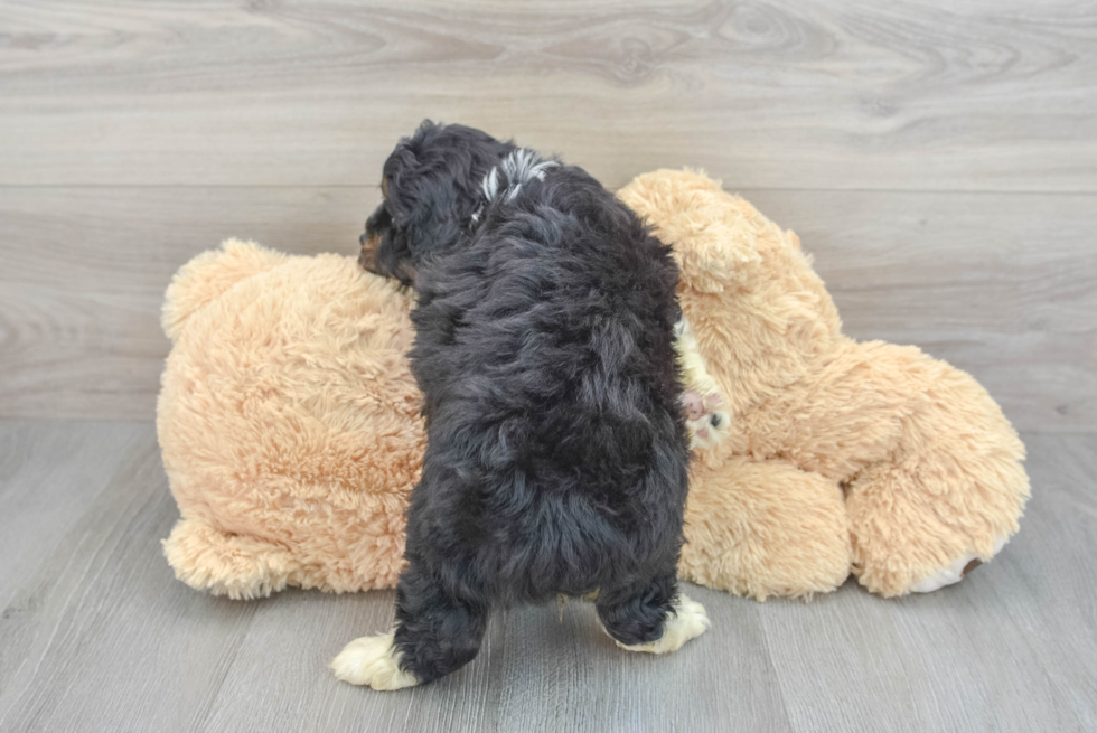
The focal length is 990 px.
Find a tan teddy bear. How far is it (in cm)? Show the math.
Location: (755, 507)
Endpoints: (163, 406), (1016, 440)
Apparent span = sqrt((1016 - 163)**2 + (440 - 406)**2) = 854 px
Real span ~ 56.0 cm
Distance = focal length * real span / apparent span = 990 * 56.0 / 854 = 64.9 cm
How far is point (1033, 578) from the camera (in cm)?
68.2
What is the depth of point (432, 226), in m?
0.592
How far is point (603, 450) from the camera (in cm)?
51.1
